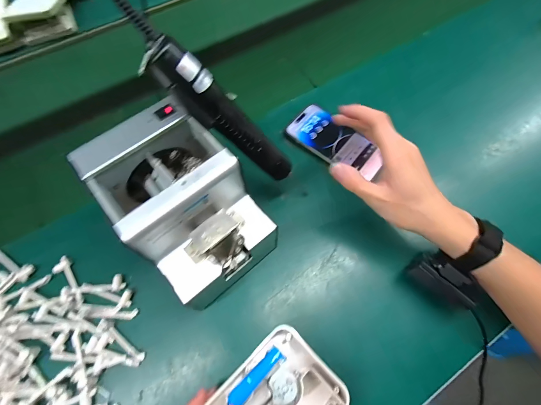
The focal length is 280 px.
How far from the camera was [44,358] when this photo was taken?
32.3 cm

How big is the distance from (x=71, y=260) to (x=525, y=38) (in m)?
0.884

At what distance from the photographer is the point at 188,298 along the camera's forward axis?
0.280 meters

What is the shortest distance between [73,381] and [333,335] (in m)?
0.300

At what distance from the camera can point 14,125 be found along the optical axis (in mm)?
650

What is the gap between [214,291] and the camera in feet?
1.043

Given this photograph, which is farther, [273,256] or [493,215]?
[493,215]

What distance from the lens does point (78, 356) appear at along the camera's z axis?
320 mm

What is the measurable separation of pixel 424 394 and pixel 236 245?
27.6 cm

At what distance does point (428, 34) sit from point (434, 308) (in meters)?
0.534

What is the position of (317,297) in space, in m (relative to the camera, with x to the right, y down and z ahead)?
(0.059, 0.121, 0.357)

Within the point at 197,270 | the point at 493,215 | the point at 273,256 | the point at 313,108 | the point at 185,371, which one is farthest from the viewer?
the point at 493,215

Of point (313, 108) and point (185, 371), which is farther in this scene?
point (313, 108)

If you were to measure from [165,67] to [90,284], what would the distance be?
287 mm

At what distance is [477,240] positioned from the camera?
290 mm

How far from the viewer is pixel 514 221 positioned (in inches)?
20.84

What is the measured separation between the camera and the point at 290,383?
11.01 inches

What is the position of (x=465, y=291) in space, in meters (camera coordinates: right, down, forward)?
(0.212, 0.098, 0.305)

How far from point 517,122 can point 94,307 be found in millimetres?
705

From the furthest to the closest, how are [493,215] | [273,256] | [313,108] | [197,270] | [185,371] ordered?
[493,215], [313,108], [273,256], [185,371], [197,270]

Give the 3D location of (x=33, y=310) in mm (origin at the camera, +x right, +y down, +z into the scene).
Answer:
(-290, 132, 343)

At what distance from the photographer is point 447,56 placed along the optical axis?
21.60 inches
